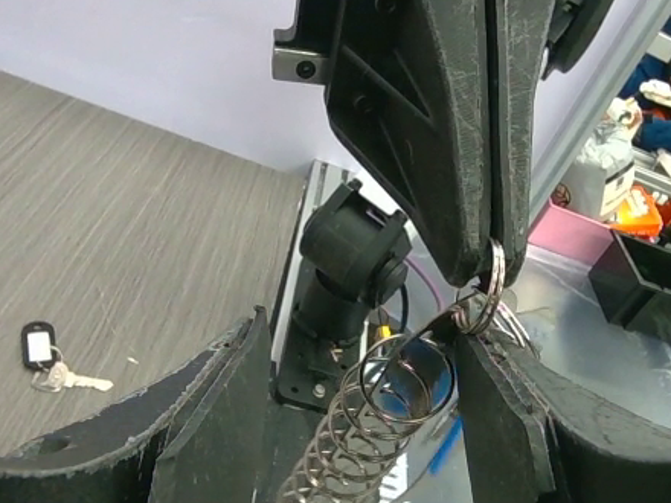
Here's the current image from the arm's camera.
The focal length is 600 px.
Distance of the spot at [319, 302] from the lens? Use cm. Approximately 52.1 cm.
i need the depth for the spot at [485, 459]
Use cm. Approximately 11.3 cm.
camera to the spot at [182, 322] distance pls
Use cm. Approximately 52.3 cm.
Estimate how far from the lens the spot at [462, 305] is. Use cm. Approximately 12.8 cm.
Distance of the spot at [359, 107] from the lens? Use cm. Approximately 17.2 cm.
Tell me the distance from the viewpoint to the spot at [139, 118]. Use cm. Approximately 77.5 cm.
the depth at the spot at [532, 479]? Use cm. Approximately 8.1 cm.
